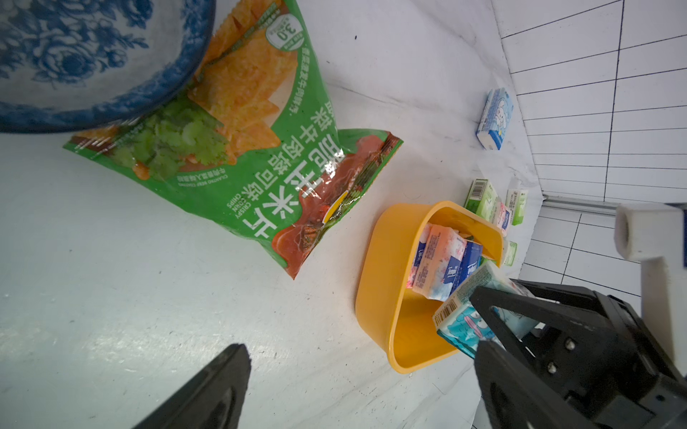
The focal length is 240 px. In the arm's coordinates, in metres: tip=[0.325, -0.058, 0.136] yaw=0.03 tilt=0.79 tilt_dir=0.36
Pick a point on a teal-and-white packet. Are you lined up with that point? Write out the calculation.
Teal-and-white packet: pixel (464, 311)
Going straight down, the gripper lands at: (245, 259)
Gap right in the image ≈ 0.119 m
Gap up in the image ≈ -0.040 m
Image right, in the arm's axes = (cos(yaw), sin(yaw)) = (cos(0.03), sin(0.03)) = (1.000, 0.030)
Image up, in the arm's axes = (-sin(yaw), cos(yaw)) = (-0.030, 1.000)
Move = gap right * image right + gap up * image up = 0.119 * (1.000, 0.030) + (-0.040) * (-0.030, 1.000) = (0.120, -0.036) m
New position = tip + move = (0.325, -0.058) + (0.120, -0.036) = (0.445, -0.094) m
Length of the move = sqrt(0.120^2 + (-0.036)^2) = 0.125 m
Lined up (within 0.02 m)? 0.125 >= 0.02, so no
